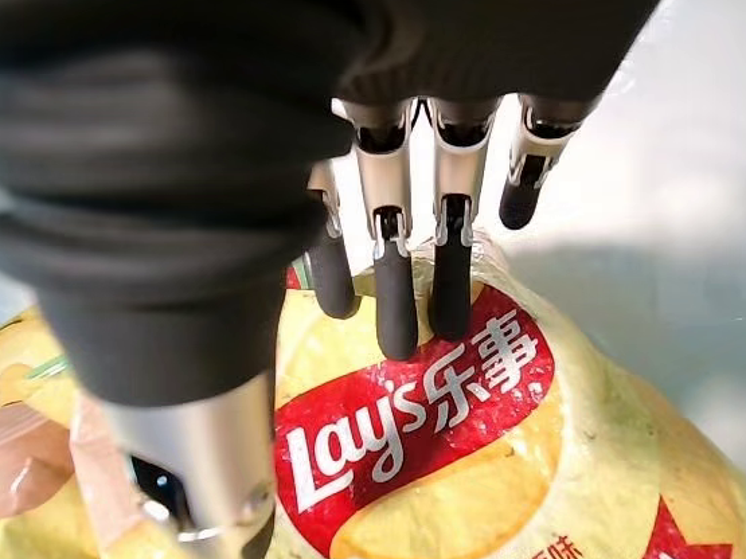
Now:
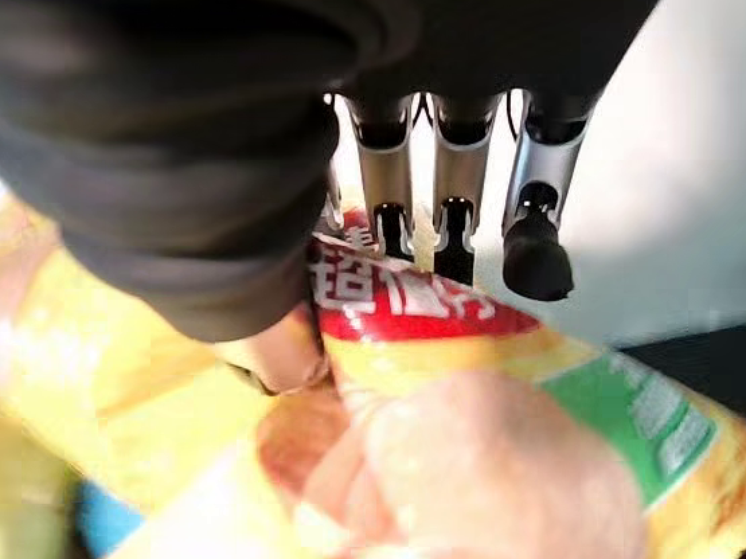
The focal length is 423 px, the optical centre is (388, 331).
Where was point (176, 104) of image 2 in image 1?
on the gripper
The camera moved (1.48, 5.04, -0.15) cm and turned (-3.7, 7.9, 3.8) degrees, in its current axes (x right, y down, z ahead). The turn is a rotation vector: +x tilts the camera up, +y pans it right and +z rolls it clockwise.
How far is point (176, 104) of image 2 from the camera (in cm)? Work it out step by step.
In image 1: it moves with the camera, so can't triangulate
Depth by eye ≈ 4.0 cm
